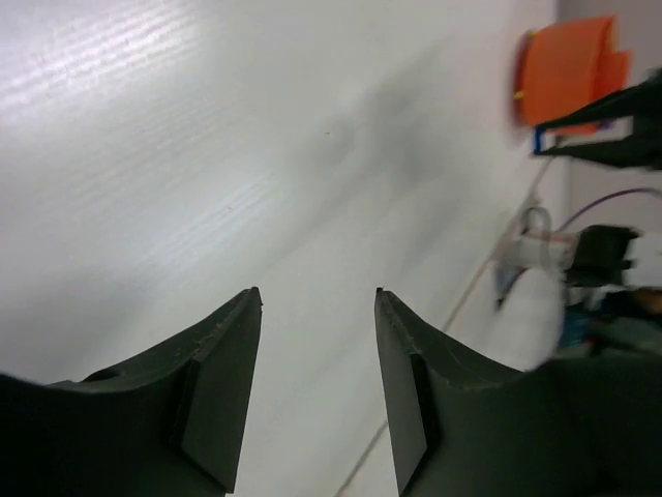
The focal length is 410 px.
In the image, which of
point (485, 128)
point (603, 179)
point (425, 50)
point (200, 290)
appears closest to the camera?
point (200, 290)

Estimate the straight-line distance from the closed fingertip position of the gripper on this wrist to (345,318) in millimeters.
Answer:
208

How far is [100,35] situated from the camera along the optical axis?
17.5 centimetres

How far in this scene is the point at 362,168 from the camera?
331 millimetres

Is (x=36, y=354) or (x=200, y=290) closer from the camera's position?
(x=36, y=354)

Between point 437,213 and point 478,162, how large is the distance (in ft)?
0.38

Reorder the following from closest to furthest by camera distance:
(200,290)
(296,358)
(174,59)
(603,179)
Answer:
(174,59) < (200,290) < (296,358) < (603,179)

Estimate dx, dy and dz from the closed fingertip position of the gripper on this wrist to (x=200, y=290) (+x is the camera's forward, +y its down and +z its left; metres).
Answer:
(0.087, 0.006, 0.072)

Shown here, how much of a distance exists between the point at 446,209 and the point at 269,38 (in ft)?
0.95

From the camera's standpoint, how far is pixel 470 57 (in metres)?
0.44

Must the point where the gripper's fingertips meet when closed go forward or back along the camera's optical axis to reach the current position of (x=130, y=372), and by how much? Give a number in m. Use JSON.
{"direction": "back", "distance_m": 0.074}

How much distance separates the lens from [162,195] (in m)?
0.21

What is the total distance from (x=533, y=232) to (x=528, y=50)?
0.886 ft

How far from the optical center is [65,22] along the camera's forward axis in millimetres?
165

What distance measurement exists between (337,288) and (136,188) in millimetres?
181

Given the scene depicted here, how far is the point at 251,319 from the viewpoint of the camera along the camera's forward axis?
13.4 cm

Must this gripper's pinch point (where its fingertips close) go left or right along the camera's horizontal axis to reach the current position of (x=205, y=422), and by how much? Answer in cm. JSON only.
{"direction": "left", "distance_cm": 2.1}

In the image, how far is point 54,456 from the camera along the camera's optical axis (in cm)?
4.5

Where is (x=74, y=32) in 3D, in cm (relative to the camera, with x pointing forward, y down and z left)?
(16.8, -9.0, 10.9)

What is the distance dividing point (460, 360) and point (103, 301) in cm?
18.0

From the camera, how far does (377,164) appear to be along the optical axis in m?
0.34

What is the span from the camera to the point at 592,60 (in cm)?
48.3

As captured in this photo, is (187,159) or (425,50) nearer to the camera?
(187,159)

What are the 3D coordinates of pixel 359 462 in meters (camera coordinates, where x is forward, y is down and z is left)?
(0.415, 0.219, -0.025)

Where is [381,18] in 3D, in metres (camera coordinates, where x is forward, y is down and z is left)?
(0.315, -0.181, -0.036)

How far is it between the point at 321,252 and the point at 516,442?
0.887 feet
